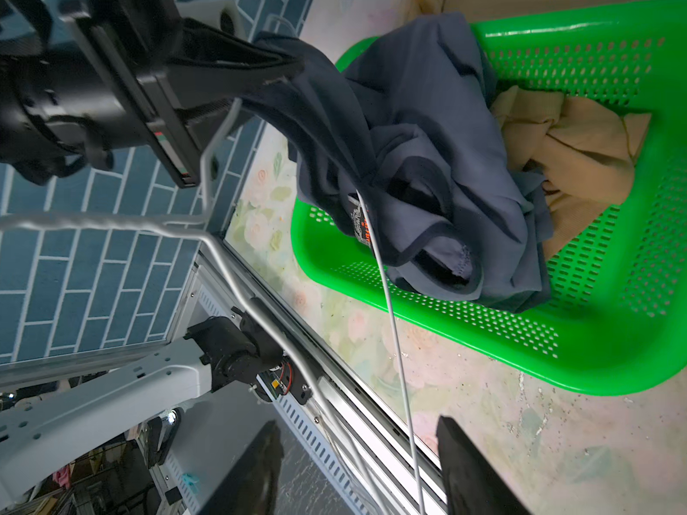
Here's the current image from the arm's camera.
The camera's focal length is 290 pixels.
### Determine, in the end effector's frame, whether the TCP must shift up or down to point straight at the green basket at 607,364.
It's down in the gripper's frame.

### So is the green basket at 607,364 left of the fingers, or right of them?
Right, as far as I can tell.

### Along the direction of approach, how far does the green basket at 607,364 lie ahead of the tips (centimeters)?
Around 10.2 cm forward.

